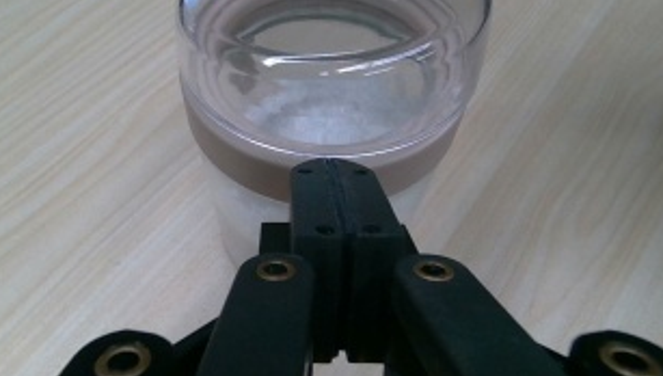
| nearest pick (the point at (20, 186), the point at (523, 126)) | the point at (20, 186) |
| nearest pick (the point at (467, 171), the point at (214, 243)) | the point at (214, 243) |
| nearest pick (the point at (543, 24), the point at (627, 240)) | the point at (627, 240) |
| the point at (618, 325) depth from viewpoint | 7.5 inches |
